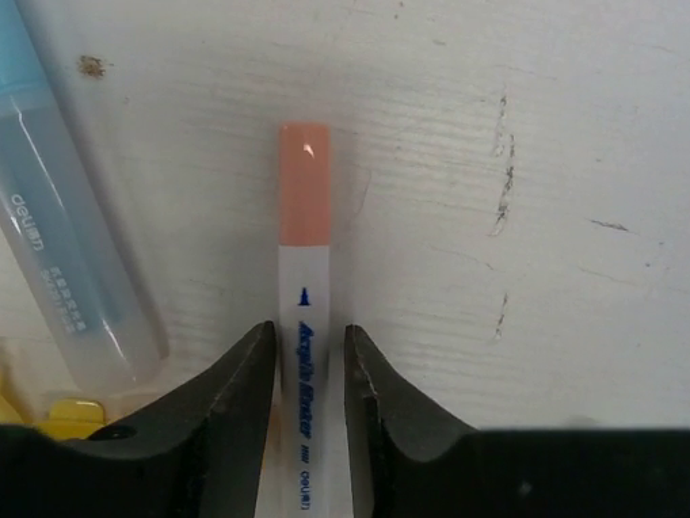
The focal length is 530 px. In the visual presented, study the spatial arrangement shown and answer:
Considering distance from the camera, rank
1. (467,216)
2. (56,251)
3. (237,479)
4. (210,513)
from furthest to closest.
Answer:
(467,216), (56,251), (237,479), (210,513)

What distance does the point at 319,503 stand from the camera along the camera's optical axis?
0.149m

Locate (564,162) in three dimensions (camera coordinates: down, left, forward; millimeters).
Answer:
(-26, -59, 144)

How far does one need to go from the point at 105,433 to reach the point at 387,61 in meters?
0.107

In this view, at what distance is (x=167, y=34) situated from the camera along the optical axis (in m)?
0.131

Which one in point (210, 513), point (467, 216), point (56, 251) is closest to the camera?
point (210, 513)

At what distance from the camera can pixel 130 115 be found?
0.134m

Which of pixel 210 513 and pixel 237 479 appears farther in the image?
pixel 237 479

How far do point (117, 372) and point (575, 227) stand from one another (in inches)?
5.17

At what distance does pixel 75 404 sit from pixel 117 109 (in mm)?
82

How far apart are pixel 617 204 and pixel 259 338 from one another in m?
0.104

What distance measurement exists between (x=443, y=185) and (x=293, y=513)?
10.1 centimetres

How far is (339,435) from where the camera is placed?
0.155m

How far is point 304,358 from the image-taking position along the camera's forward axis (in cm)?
13.9

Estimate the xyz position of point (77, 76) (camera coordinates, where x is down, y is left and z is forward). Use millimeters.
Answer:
(-45, 66, 131)

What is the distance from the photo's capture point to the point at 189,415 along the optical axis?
3.24 inches

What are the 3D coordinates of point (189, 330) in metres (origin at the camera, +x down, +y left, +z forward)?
(0.020, 0.043, 0.146)

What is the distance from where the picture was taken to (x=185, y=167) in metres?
0.137

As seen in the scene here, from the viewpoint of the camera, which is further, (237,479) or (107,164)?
(107,164)

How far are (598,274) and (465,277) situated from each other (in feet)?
0.126

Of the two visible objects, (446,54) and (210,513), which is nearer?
(210,513)

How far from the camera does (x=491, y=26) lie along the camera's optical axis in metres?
0.136

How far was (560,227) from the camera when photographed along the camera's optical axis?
148mm
